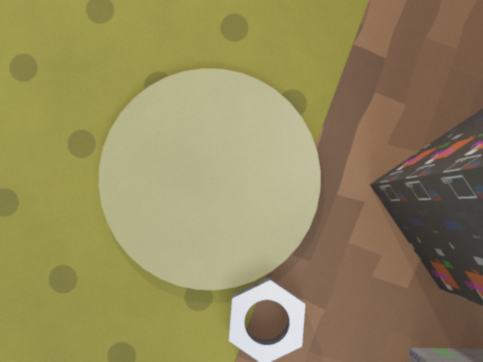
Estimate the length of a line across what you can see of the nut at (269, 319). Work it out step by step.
Actual size ≈ 3.2 cm
Edges: (231, 317), (302, 322)
Apparent size = √((302 − 231)² + (322 − 317)²) = 71 px
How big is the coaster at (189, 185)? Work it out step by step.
Actual size ≈ 10.1 cm
Edges: (105, 214), (314, 144)
Apparent size = √((314 − 105)² + (214 − 144)²) = 220 px
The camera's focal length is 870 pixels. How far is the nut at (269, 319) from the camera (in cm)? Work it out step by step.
Depth = focal length × actual size ÷ apparent size = 870 × 3.2 ÷ 71 = 39.2 cm
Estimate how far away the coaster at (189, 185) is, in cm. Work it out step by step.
Depth = focal length × actual size ÷ apparent size = 870 × 10.1 ÷ 220 = 39.9 cm
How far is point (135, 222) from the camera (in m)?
0.396
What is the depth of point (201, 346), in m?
0.399
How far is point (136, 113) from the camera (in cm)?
39.8
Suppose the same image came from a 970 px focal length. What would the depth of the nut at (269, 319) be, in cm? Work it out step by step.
Depth = focal length × actual size ÷ apparent size = 970 × 3.2 ÷ 71 = 43.7 cm
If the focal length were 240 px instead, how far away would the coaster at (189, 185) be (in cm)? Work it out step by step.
Depth = focal length × actual size ÷ apparent size = 240 × 10.1 ÷ 220 = 11.0 cm
